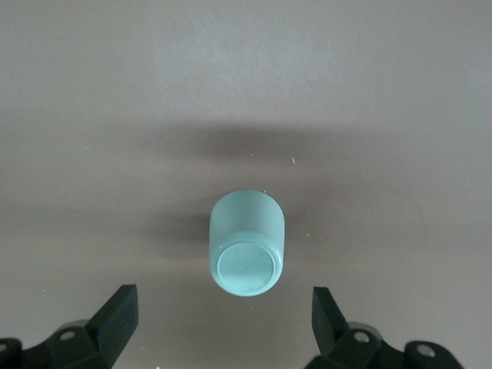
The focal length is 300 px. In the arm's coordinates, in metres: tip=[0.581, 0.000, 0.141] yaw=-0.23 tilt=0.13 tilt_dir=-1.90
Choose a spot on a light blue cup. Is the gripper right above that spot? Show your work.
Light blue cup: pixel (247, 218)
Going straight down, the gripper lands at: (233, 249)
Gap right in the picture ≈ 0.010 m
Gap up in the picture ≈ 0.011 m
Picture right, in the arm's axes = (cos(yaw), sin(yaw)) = (cos(-0.23), sin(-0.23)) = (0.974, -0.228)
Picture up, in the arm's axes = (-sin(yaw), cos(yaw)) = (0.228, 0.974)
Move = gap right × picture right + gap up × picture up = 0.010 × (0.974, -0.228) + 0.011 × (0.228, 0.974) = (0.012, 0.008) m
Goal = tip + move = (0.581, 0.000) + (0.012, 0.008) = (0.593, 0.008) m
Distance to move = √(0.012² + 0.008²) = 0.014 m
Lined up (within 0.02 m)? 0.014 < 0.02, so yes
